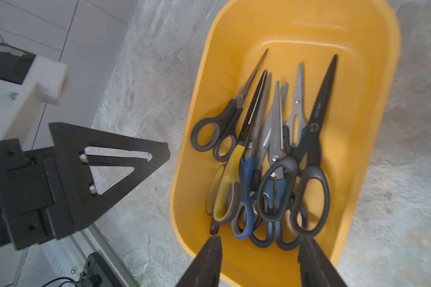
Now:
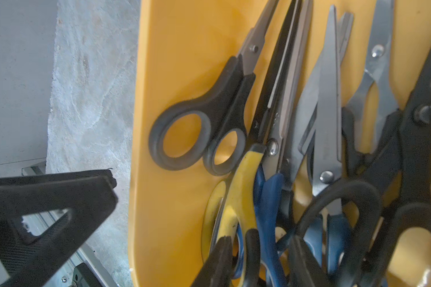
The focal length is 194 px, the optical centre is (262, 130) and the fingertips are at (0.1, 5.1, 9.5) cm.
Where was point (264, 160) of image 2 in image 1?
[245, 151]
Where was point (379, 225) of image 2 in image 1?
[297, 180]
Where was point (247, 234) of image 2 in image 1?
[234, 184]
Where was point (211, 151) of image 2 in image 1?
[220, 144]
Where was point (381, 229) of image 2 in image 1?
[298, 182]
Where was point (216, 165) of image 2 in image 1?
[219, 156]
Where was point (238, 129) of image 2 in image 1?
[232, 135]
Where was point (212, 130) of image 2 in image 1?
[219, 134]
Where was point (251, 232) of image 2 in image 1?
[237, 183]
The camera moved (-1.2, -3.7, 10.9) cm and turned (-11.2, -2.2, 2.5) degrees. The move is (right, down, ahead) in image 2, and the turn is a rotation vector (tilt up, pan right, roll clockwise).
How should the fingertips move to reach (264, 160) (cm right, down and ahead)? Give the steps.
Match in image 1: (245, 151)
Lens distortion: small
Corrected for the turn = (245, 151) rotated by (11.2, 2.2, -2.5) degrees = (253, 114)
Parallax in y = 114 - 160 = -46 px
Pixels from centre = 114 - 130 = -16 px
Depth = (focal length × move down - pixels from centre × move ahead) / parallax = (194 × (-3.7) - (-16) × 10.9) / (-46) = (-717.8 - (-174.4)) / (-46) = -543.4 / (-46) = 11.8 cm
Right of the camera = (x - centre x) × depth / focal length = (264 - 262) × 11.8 / 194 = 0.1 cm
Down from the camera = (y - centre y) × depth / focal length = (160 - 130) × 11.8 / 194 = 1.8 cm
Offset = (right, down, depth) - fingertips = (0.1, 1.8, 11.8) - (0.1, 5.1, 9.5) = (0.0, -3.3, 2.3) cm
Between the fingers? no
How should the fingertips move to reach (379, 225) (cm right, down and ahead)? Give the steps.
Match in image 1: (297, 180)
Lens distortion: small
Corrected for the turn = (297, 180) rotated by (11.2, 2.2, -2.5) degrees = (305, 140)
Parallax in y = 140 - 225 = -85 px
Pixels from centre = 140 - 130 = 10 px
Depth = (focal length × move down - pixels from centre × move ahead) / parallax = (194 × (-3.7) - 10 × 10.9) / (-85) = (-717.8 - 109) / (-85) = -826.8 / (-85) = 9.7 cm
Right of the camera ≈ 5.9 cm
Down from the camera ≈ 4.5 cm
Offset = (right, down, depth) - fingertips = (5.9, 4.5, 9.7) - (0.1, 5.1, 9.5) = (5.8, -0.6, 0.2) cm
Between the fingers? no
